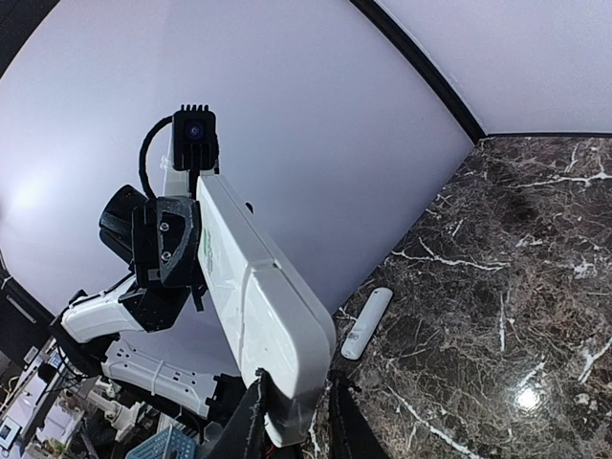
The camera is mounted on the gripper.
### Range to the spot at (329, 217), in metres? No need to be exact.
0.68 m.

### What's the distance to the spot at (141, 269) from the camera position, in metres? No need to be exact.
0.23 m.

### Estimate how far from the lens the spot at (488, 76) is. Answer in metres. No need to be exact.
0.53 m.

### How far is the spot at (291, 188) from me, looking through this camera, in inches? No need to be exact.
26 in.

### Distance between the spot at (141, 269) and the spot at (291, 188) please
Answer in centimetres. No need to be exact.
45 cm.

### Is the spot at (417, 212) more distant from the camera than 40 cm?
Yes.

